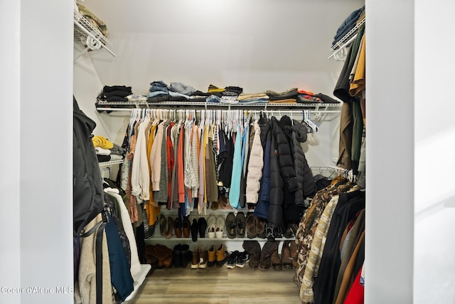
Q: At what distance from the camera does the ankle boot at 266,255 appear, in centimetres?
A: 226 centimetres
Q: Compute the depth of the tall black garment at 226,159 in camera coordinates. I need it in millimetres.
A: 1997 millimetres
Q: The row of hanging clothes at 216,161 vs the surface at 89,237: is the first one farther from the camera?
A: yes
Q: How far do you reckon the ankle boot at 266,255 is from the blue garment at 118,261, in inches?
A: 54 inches
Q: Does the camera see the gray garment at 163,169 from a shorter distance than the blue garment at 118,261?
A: no
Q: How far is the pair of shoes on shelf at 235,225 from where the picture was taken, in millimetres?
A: 2318 millimetres
